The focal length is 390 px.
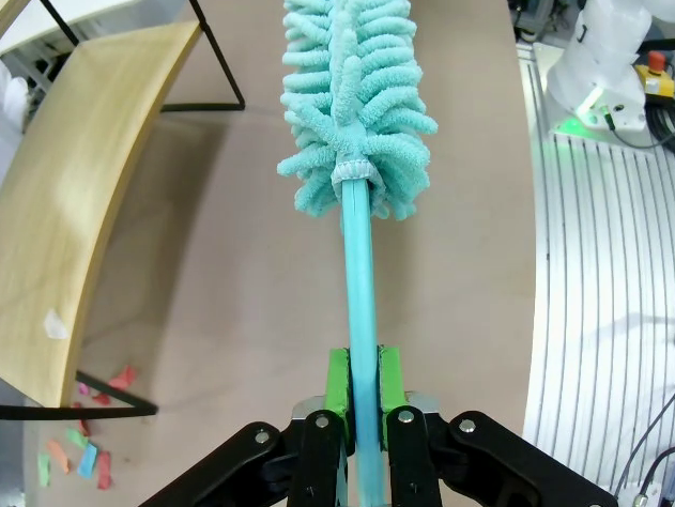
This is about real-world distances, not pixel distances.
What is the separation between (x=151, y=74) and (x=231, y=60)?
240 mm

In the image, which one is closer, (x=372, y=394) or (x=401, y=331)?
(x=372, y=394)

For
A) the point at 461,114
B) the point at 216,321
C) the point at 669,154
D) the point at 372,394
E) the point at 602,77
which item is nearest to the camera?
the point at 372,394

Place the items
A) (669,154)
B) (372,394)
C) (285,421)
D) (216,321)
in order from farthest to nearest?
(669,154) > (216,321) > (285,421) > (372,394)

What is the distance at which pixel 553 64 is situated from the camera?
606 millimetres

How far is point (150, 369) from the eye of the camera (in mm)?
399

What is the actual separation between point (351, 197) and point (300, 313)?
0.28 metres

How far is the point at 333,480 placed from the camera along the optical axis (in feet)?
0.27

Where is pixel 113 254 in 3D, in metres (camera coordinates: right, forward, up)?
(-0.293, 0.453, 0.000)

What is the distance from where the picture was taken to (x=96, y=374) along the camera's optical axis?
1.323 feet

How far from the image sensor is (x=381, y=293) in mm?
400

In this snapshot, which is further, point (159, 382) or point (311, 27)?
point (159, 382)

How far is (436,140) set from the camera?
451 millimetres

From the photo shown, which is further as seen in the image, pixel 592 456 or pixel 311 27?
pixel 592 456

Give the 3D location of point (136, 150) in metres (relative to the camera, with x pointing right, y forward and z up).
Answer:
(-0.179, 0.306, 0.092)

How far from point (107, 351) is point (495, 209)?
0.49 meters

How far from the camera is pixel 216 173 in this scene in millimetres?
470

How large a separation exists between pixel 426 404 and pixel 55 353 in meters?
0.29

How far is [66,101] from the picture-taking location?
0.34 meters

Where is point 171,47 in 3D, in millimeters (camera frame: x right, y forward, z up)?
(-171, 337, 213)

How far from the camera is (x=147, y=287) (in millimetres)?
432

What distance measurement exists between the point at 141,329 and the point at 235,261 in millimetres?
144

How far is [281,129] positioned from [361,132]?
0.37 metres
